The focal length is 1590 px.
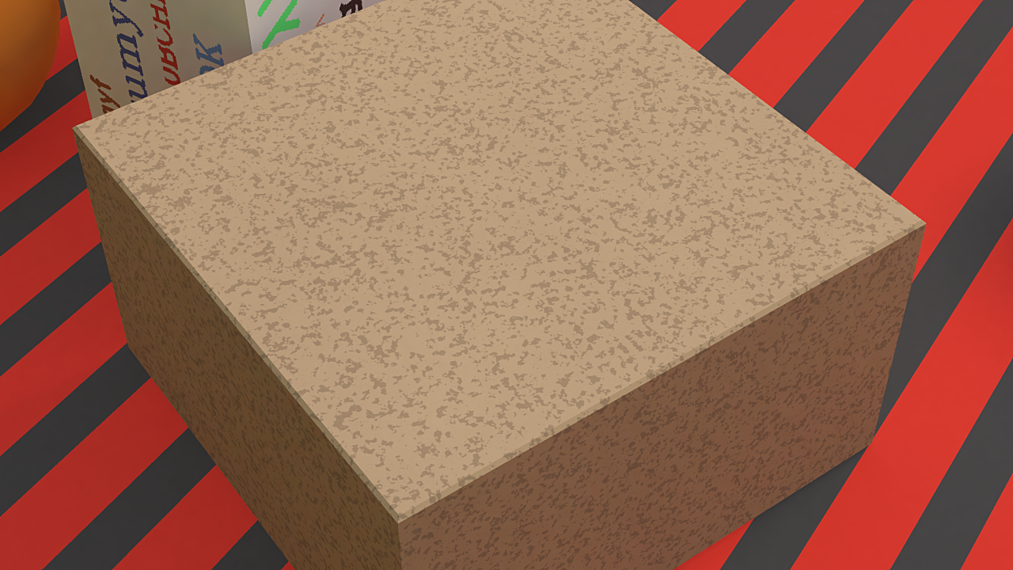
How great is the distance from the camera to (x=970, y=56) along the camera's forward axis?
478mm

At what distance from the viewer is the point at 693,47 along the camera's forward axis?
482mm

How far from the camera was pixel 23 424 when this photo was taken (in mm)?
378

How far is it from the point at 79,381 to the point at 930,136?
9.58 inches

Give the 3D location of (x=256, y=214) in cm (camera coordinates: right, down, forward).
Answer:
(-5.1, -1.4, 32.4)

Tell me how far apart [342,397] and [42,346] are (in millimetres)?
138

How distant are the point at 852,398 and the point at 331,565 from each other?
0.120 m

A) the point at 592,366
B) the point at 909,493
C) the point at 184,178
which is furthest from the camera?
the point at 909,493

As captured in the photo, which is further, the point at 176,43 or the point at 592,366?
the point at 176,43

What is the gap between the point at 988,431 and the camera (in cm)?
37.5

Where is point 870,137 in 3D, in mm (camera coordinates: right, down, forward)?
(104, -42, 452)

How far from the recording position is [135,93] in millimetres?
405

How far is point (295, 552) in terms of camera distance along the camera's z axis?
340 mm

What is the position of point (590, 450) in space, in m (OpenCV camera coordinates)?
(0.016, 0.031, 0.294)

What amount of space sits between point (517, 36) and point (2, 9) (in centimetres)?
14.1

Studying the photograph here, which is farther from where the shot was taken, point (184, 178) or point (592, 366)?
point (184, 178)

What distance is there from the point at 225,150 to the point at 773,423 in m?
0.130

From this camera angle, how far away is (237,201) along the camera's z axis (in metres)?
0.327

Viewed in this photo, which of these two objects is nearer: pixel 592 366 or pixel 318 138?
pixel 592 366

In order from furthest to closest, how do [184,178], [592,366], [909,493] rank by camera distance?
[909,493] > [184,178] > [592,366]

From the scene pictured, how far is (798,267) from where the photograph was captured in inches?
12.28

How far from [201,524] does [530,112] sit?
11.8 centimetres

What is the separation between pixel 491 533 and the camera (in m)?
0.290
